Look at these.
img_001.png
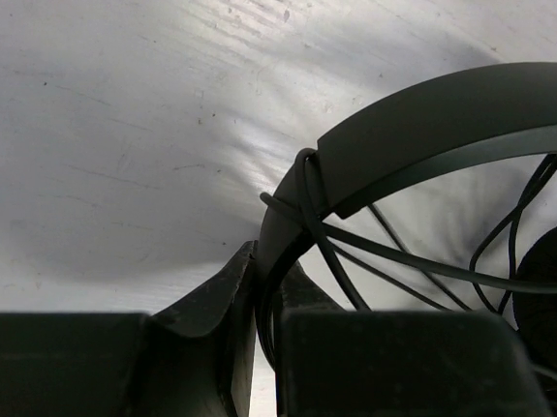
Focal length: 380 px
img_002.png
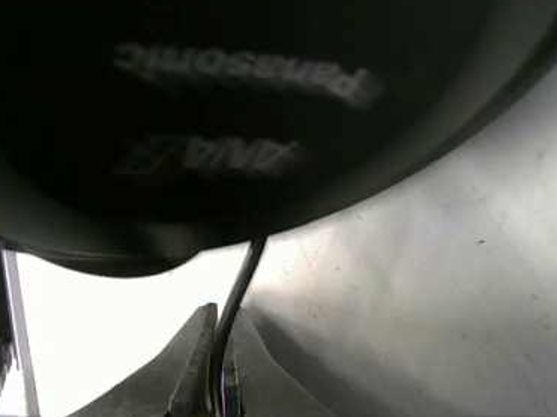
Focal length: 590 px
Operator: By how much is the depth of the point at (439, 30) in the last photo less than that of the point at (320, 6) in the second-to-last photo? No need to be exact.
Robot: 49 millimeters
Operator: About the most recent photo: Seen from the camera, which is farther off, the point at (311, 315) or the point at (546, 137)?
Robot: The point at (311, 315)
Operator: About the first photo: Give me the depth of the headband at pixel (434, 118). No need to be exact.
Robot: Approx. 75 millimeters
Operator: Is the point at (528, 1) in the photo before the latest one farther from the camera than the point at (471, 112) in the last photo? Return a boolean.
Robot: True
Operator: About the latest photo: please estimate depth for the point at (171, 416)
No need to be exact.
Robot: Approx. 78 millimeters
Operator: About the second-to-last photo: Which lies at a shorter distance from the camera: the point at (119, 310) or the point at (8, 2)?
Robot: The point at (8, 2)
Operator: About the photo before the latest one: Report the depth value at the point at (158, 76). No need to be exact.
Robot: Approx. 115 millimeters
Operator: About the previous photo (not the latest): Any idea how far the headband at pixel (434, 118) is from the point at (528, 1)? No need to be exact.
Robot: Approx. 110 millimeters
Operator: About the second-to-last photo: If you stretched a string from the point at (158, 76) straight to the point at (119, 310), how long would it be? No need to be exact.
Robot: Approx. 91 millimeters
